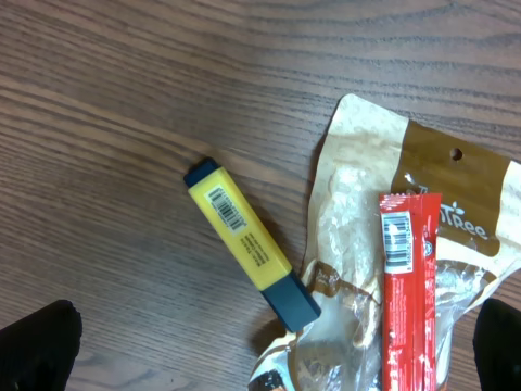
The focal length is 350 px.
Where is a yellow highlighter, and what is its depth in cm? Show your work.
Position in the image: (217, 196)
Opposite edges: (196, 166), (308, 322)
Size in pixels = √((308 - 196)² + (322 - 166)²) = 192 px
Real size ≈ 11.6 cm
Distance from the camera = focal length × real size / size in pixels = 350 × 11.6 / 192 = 21.1 cm
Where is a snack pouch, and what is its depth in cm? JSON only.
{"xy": [386, 155], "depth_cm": 20.3}
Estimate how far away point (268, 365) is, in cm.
22.1
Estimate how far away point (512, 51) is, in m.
0.207
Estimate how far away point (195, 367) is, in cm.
24.5
